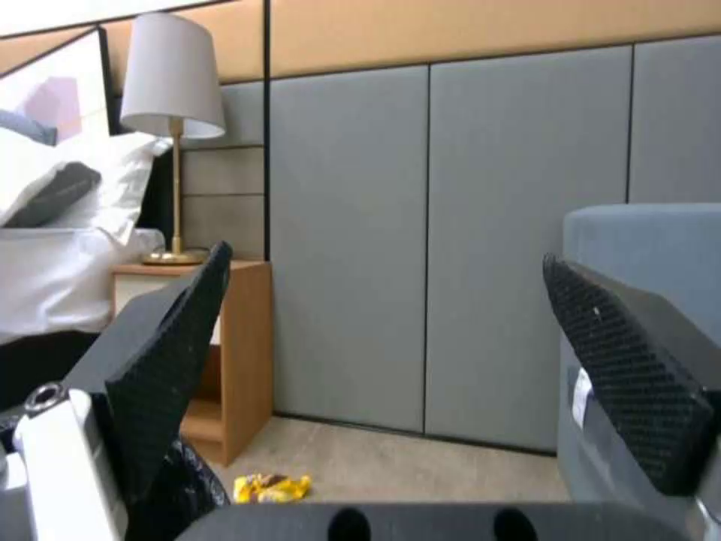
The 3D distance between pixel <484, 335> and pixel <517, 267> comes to 7.1 inches.
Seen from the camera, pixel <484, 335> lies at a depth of 43.4 inches.
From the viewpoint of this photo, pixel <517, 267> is 42.0 inches away.
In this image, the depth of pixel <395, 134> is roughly 45.3 inches.
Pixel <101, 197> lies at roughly 45.8 inches from the camera.
